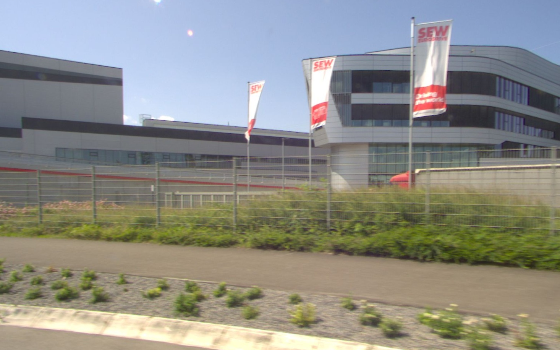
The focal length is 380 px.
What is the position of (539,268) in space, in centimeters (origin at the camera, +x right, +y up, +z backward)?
(435, -149, -595)

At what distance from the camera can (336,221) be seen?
8556 millimetres

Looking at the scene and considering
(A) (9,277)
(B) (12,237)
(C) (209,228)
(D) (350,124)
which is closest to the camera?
(A) (9,277)

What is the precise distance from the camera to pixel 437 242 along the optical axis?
6903mm

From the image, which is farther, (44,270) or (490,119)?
(490,119)

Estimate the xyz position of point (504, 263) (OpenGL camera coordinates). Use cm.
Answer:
(390, -148, -620)

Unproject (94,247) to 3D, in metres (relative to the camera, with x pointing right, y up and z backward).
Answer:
(-4.52, -1.73, -9.42)

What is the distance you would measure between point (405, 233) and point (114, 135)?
69596 millimetres

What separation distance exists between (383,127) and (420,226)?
136 ft

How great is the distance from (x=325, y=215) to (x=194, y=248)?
10.4 feet

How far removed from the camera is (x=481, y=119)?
1857 inches

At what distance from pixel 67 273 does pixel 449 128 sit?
157 feet

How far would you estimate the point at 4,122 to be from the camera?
77.9 metres

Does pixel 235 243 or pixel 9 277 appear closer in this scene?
pixel 9 277

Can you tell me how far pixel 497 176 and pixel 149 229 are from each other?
812 inches

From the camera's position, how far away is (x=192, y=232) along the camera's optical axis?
31.8 feet

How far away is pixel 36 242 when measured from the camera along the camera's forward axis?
1064 cm

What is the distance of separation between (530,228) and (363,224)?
3281 mm

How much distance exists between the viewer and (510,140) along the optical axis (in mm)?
49792

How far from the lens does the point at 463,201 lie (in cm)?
819

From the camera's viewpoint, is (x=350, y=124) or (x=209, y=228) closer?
(x=209, y=228)

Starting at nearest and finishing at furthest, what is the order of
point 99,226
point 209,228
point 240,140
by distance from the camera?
point 209,228, point 99,226, point 240,140

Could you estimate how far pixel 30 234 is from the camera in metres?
12.6
